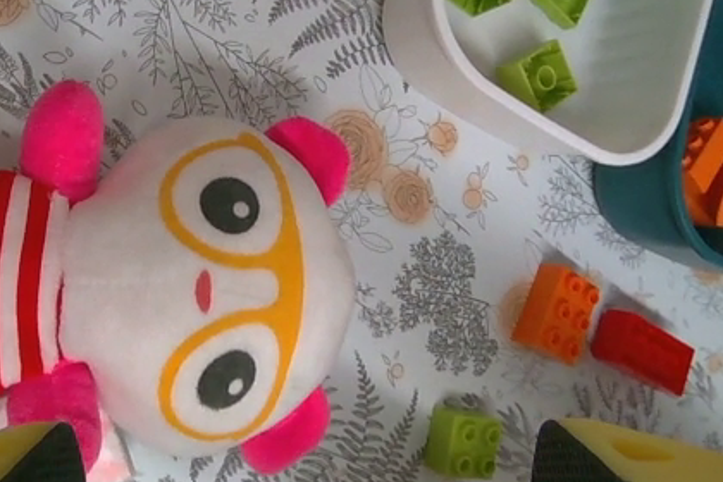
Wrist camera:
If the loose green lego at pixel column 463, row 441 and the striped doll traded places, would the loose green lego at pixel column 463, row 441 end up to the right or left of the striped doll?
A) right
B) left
B
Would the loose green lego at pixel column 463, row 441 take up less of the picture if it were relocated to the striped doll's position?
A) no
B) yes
A
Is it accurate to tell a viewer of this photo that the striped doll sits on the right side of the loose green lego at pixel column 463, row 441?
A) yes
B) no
B
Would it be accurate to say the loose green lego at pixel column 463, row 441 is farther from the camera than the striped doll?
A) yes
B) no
A
